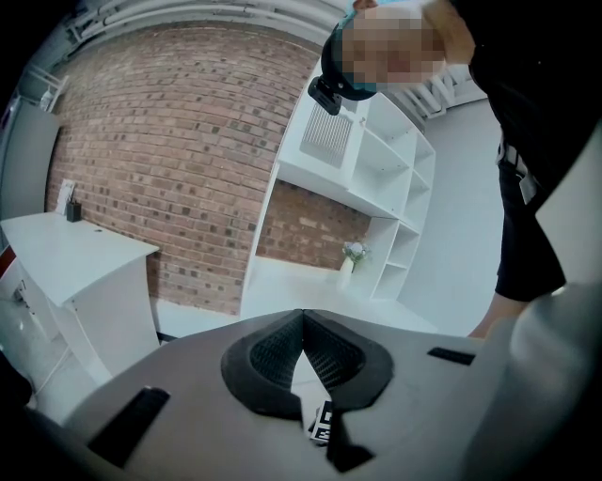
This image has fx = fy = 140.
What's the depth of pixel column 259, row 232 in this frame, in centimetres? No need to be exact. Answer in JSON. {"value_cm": 49}
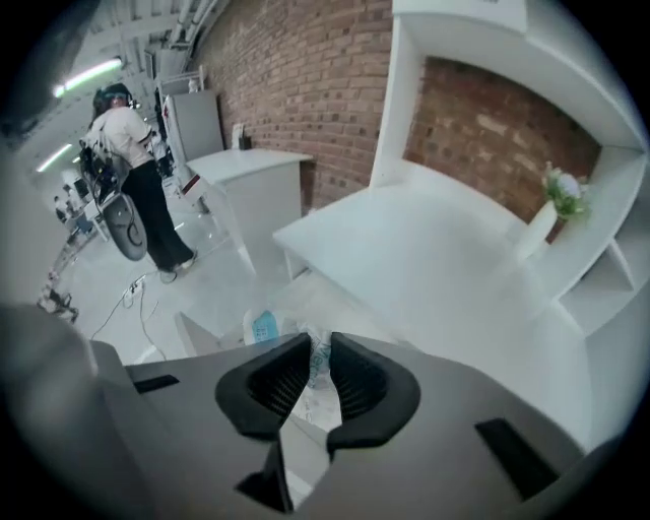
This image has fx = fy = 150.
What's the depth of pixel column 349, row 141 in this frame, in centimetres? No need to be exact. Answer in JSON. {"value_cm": 66}
